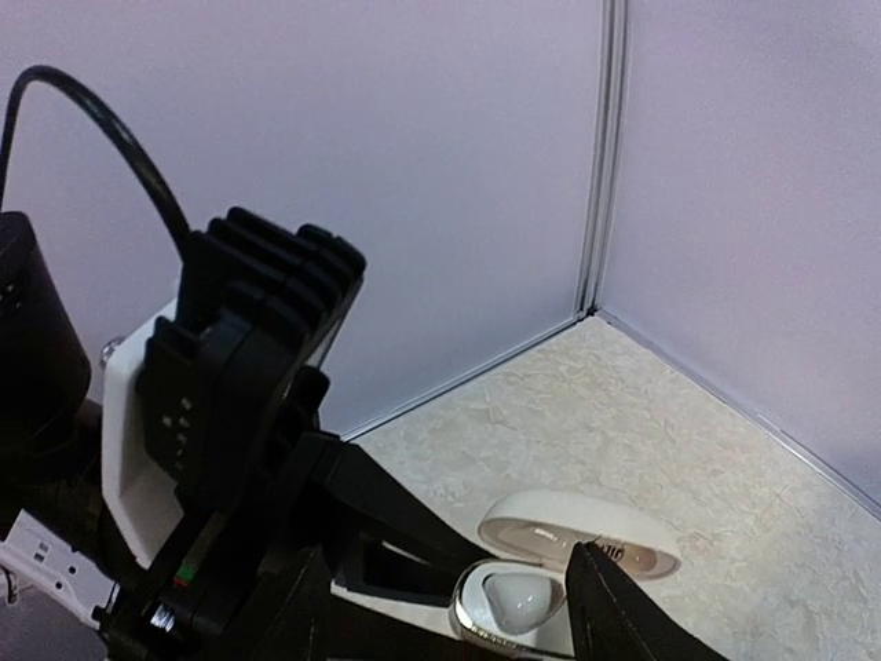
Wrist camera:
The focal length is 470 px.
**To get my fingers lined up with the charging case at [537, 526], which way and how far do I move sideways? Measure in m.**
0.021 meters to the right

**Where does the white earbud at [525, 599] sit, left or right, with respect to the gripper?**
right

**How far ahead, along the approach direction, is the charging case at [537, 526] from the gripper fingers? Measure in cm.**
1.2 centimeters

